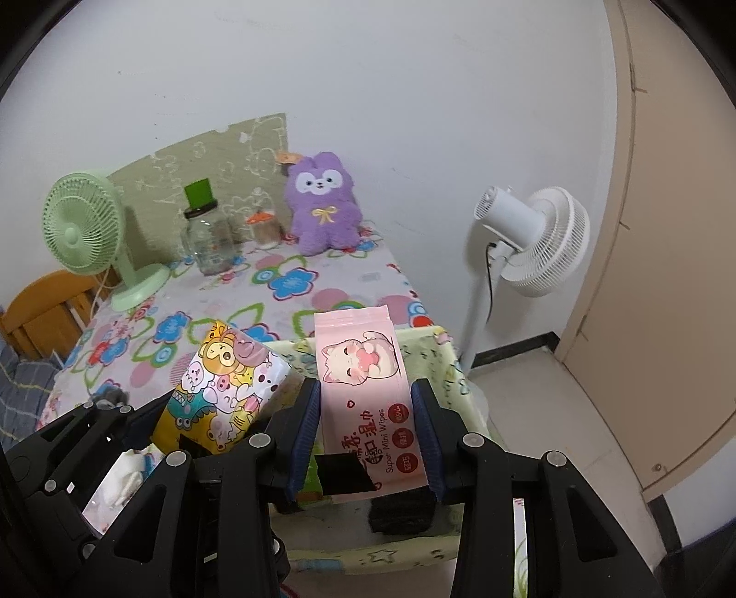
The distance between the camera and the surface at x=474, y=289 comes out to 86 cm.
The distance between the camera and the surface at x=499, y=263 comes out to 61 cm.
The distance between the camera and the surface at x=589, y=396 comes out to 93 cm.
The distance between the camera and the surface at x=315, y=537 comes out to 16 cm.
The distance between the camera and the surface at x=434, y=175 comes out to 61 cm.
The distance between the camera and the surface at x=433, y=269 comes out to 78 cm.
